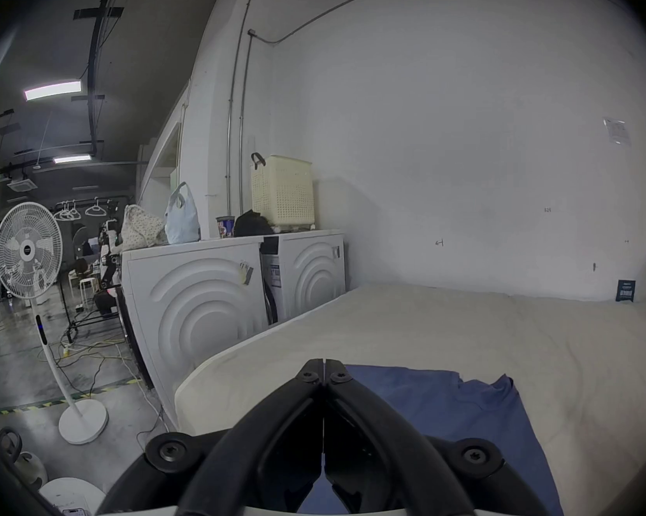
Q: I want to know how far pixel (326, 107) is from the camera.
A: 59.1 in from the camera.
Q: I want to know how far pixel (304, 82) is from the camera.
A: 62.8 in from the camera.
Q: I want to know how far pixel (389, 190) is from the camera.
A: 51.6 in from the camera.
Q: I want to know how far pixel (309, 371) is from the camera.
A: 3.7 in from the camera.
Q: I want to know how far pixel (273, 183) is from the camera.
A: 49.9 in from the camera.
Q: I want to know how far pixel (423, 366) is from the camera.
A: 18.5 in from the camera.
